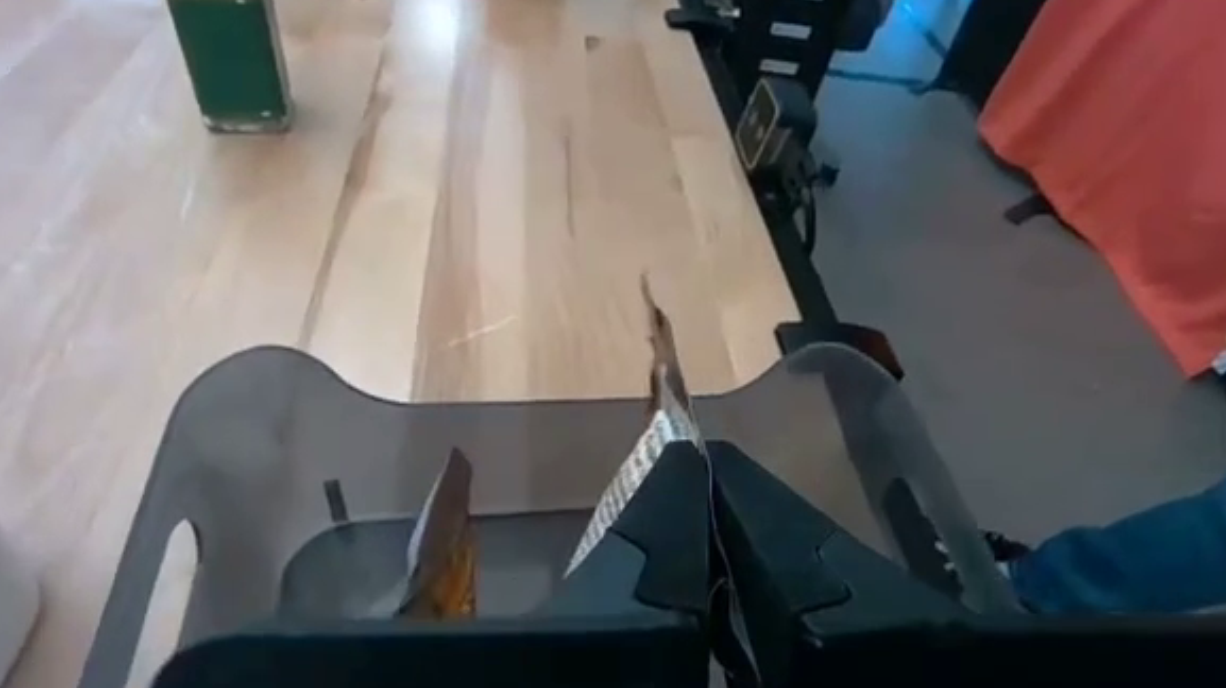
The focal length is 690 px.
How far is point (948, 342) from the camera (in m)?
1.604
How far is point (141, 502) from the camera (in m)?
0.224
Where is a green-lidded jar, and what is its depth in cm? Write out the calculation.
Position in the image: (222, 7)
Endpoints: (183, 56), (279, 39)
Span in the image = sqrt((279 - 183)^2 + (56 - 39)^2) = 97 px
True span: about 4.6 cm
Depth = focal length * true span / span in the image = 690 * 4.6 / 97 = 32.7 cm
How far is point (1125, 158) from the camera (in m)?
1.876
